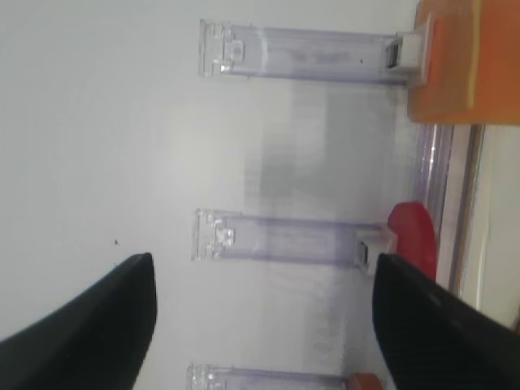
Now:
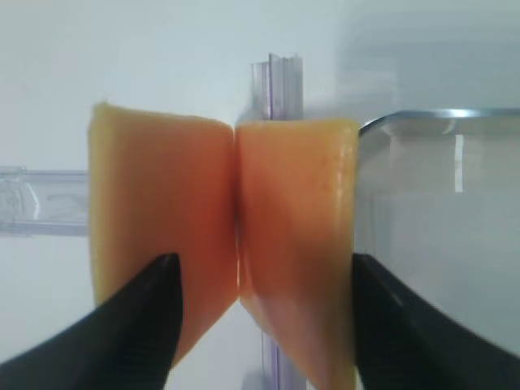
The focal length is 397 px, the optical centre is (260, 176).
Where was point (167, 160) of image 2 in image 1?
out of view
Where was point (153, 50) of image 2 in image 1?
out of view
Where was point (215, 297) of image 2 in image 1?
[438, 94]
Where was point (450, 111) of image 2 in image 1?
out of view
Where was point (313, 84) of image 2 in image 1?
out of view
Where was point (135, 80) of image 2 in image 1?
out of view
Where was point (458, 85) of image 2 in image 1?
out of view
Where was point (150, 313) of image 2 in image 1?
on the gripper
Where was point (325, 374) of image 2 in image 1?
out of view
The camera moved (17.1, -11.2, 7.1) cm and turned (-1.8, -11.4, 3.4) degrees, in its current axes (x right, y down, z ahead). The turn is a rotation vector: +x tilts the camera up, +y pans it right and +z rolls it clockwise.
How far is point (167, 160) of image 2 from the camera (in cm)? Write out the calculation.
In image 1: out of view, so can't triangulate
Estimated depth ≈ 11.4 cm
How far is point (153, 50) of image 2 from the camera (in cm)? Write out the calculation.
In image 1: out of view, so can't triangulate
Estimated depth ≈ 18.8 cm
